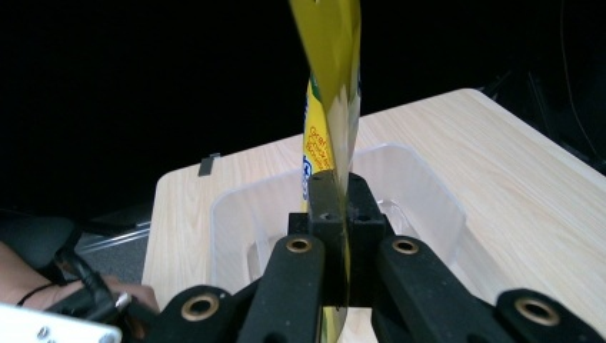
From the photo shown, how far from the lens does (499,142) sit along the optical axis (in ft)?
1.543

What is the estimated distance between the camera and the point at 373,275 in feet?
0.257

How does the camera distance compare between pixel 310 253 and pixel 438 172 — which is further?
pixel 438 172

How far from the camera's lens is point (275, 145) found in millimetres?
555

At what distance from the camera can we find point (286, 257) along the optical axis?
6.7cm

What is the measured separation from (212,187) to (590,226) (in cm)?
49.5

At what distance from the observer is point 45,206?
1.095 m

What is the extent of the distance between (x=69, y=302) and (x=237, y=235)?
0.212m

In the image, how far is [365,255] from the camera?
77 millimetres

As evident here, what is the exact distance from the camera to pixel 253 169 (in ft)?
1.695

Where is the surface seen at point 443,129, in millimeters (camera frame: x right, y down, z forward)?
(234, -70, 514)

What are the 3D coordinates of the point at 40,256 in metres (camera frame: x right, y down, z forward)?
(-0.324, 0.105, 0.381)

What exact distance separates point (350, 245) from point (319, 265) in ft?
0.051

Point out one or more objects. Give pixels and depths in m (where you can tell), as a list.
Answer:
- bin (428, 193): 0.332 m
- thin yellow film (336, 86)

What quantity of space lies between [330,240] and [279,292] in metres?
0.024

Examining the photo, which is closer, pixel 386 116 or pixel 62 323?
pixel 62 323

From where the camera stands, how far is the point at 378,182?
39.8 cm

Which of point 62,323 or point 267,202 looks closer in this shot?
point 62,323
